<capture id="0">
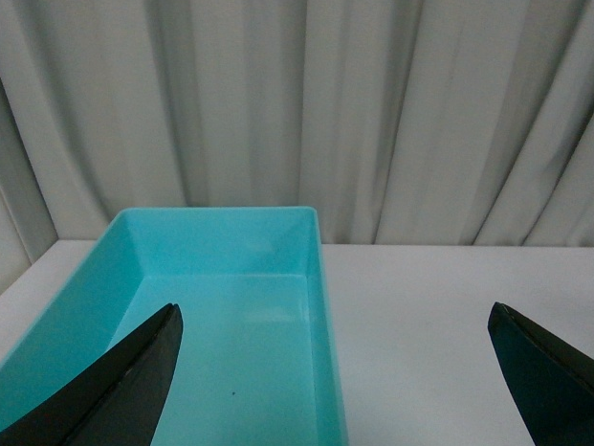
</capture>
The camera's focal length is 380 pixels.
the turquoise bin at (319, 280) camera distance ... 36.8cm
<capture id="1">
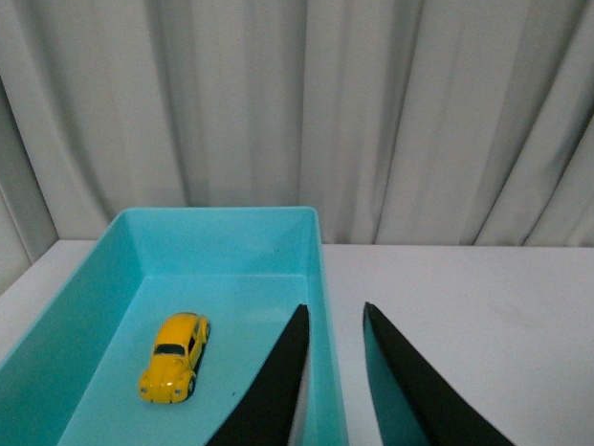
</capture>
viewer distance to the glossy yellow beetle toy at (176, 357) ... 36.0cm
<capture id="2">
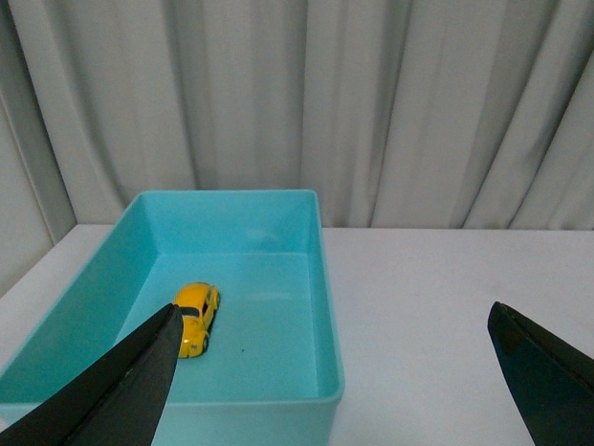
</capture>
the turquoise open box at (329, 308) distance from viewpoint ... 29.9cm
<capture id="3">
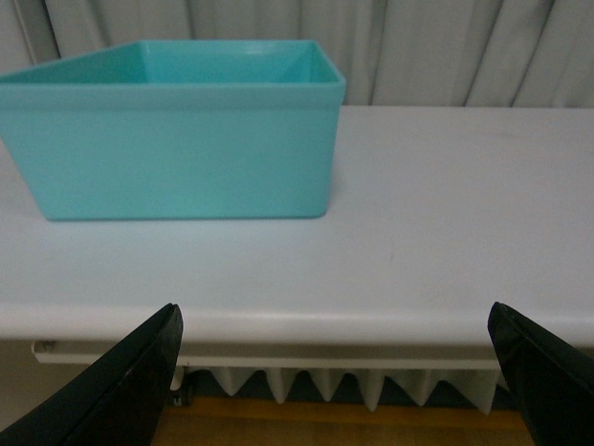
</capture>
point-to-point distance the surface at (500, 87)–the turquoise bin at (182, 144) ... 53.5cm
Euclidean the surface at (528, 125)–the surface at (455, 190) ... 29.3cm
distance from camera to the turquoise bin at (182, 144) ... 29.0cm
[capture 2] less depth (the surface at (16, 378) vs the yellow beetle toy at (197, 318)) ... the surface at (16, 378)
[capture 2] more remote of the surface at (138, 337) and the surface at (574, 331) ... the surface at (574, 331)
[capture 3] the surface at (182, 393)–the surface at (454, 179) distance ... 77.6cm
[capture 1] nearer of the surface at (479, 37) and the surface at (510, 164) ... the surface at (479, 37)
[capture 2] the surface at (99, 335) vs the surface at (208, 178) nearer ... the surface at (99, 335)
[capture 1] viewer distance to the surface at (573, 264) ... 55.9cm
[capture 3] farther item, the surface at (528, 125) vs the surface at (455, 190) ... the surface at (528, 125)
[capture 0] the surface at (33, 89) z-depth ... 45.6cm
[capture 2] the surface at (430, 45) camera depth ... 43.4cm
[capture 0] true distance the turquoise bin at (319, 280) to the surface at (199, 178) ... 26.4cm
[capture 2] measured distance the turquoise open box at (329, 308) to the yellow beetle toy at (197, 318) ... 15.9cm
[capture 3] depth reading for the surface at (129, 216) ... 32.9cm
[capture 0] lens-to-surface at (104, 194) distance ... 55.7cm
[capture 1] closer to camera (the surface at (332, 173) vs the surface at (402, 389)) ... the surface at (402, 389)
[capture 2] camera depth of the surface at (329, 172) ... 52.6cm
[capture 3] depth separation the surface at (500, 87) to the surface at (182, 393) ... 28.2cm
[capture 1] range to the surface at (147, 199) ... 54.2cm
